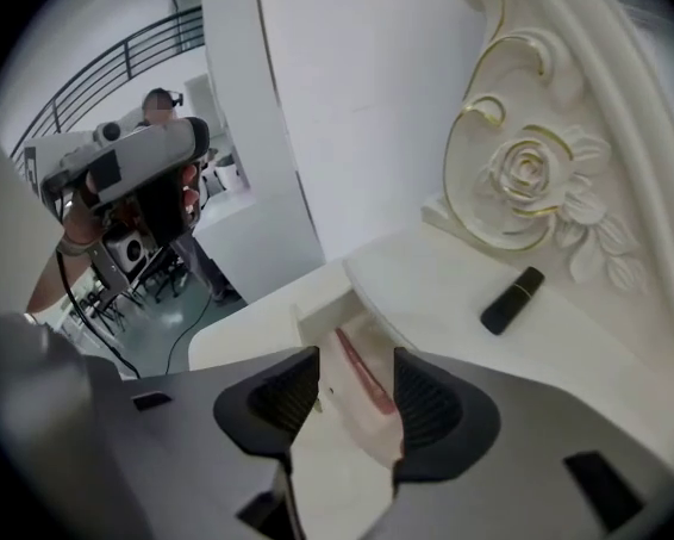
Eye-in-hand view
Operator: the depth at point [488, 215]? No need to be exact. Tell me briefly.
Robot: Somewhere near 5 inches.
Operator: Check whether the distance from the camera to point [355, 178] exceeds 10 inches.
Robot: Yes
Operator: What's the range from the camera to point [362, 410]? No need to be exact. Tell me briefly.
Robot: Roughly 6 inches.
